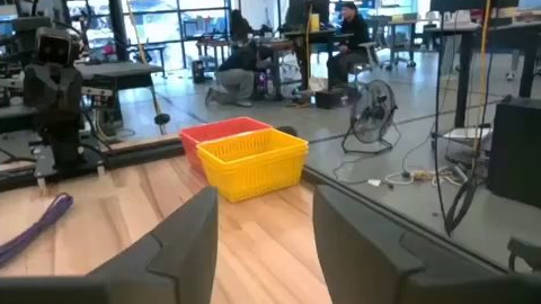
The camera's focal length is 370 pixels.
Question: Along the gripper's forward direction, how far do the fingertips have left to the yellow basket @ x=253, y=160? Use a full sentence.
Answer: Depth-wise, along the approach, the yellow basket @ x=253, y=160 lies in front of the fingers by 39.4 centimeters.

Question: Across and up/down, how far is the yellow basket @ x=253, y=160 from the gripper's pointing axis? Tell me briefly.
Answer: The gripper should go 1.7 centimeters right and 16.2 centimeters down.

